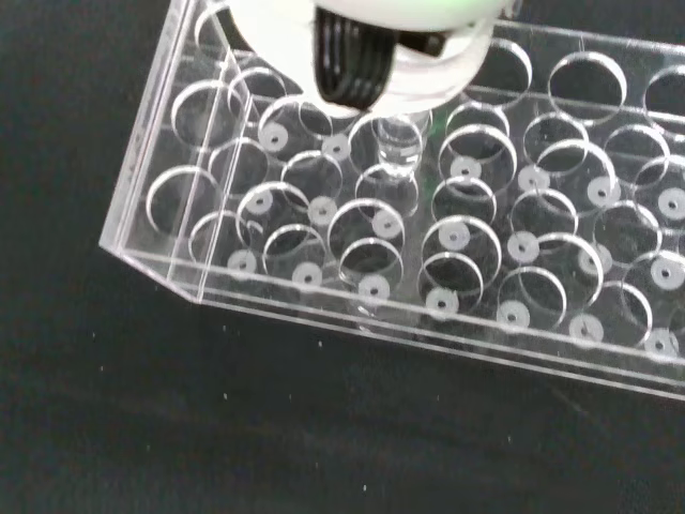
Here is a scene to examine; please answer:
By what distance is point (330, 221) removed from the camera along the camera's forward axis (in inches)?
9.18

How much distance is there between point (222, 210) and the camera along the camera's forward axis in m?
0.230

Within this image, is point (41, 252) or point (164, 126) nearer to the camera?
point (164, 126)

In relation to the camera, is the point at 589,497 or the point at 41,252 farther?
the point at 41,252

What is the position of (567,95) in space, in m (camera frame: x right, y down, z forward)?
(0.081, -0.059, 0.240)

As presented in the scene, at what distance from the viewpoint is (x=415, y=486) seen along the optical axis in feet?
0.701

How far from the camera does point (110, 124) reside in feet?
0.830

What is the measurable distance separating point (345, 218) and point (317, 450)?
0.262 ft

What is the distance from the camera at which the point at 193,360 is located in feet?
0.750

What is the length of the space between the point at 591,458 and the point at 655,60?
12.3 cm

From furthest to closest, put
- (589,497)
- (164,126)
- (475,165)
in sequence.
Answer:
(475,165) > (589,497) > (164,126)

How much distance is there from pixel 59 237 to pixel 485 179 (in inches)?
6.17

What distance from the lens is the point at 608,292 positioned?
22.1cm

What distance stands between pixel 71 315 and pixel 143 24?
11.8 cm

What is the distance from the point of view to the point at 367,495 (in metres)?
0.214

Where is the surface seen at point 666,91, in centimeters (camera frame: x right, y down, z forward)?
(11.4, -5.9, 23.5)

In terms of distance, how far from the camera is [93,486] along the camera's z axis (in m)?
0.220
